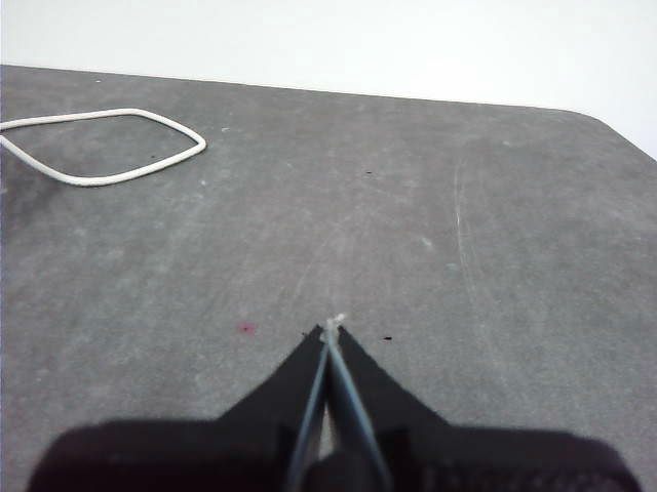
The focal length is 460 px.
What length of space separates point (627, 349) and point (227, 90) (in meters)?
0.58

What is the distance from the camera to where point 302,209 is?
0.41 m

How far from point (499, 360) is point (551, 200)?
0.25 m

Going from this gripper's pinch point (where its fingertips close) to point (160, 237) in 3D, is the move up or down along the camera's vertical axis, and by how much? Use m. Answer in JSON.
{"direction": "up", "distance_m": 0.032}

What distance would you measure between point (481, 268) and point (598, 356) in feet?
0.33

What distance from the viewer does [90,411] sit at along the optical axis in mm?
232

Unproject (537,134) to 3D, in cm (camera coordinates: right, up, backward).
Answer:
(27.4, 15.1, -63.5)

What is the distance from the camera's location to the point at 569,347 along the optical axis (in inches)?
11.80

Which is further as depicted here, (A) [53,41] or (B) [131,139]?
(A) [53,41]

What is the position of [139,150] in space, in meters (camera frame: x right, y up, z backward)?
(-0.205, 0.098, -0.481)

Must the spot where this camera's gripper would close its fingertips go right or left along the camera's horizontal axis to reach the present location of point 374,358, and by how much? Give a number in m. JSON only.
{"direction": "right", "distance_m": 0.023}

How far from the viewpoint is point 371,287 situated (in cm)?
33.3

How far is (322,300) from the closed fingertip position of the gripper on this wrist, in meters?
0.18

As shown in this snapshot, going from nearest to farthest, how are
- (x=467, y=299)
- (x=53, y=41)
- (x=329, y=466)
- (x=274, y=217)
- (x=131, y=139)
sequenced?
(x=329, y=466)
(x=467, y=299)
(x=274, y=217)
(x=131, y=139)
(x=53, y=41)

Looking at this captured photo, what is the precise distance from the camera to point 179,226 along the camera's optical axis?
0.37 metres

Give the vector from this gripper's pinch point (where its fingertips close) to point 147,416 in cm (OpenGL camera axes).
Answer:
(-9.5, -6.0, -9.9)

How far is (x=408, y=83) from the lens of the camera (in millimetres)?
713

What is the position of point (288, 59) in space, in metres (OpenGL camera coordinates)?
(-0.071, 0.274, -0.688)

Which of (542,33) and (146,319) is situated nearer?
(146,319)

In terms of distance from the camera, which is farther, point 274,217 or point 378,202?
point 378,202

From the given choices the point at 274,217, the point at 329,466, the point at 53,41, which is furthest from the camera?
the point at 53,41

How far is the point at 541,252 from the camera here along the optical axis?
1.284 ft

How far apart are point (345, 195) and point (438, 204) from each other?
0.296 ft

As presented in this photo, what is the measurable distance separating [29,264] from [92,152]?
190 millimetres

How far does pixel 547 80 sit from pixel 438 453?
78.1 cm

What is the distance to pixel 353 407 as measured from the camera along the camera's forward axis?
0.09 metres

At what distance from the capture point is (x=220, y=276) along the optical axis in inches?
12.89
